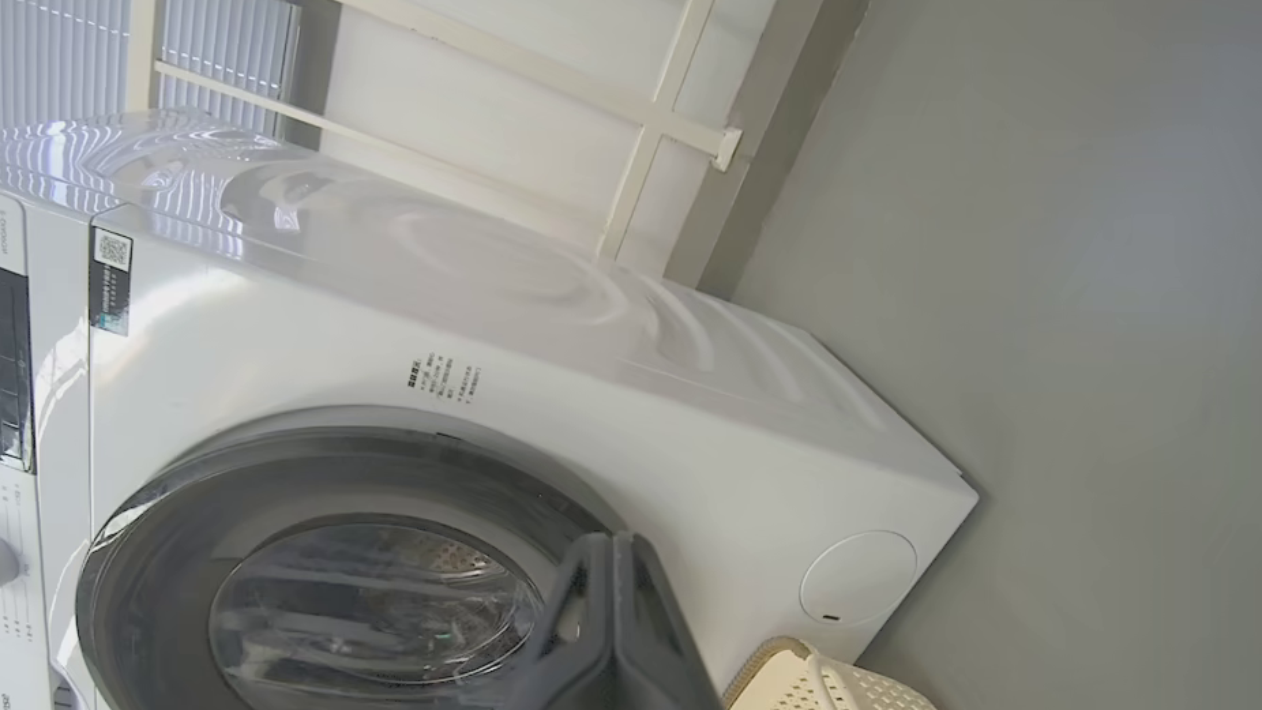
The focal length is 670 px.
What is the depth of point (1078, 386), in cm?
48.8
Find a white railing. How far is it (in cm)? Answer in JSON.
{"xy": [642, 108], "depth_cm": 102.9}
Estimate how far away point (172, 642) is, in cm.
50.8
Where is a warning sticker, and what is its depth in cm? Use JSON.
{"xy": [443, 376], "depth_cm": 42.8}
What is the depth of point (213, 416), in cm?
42.9
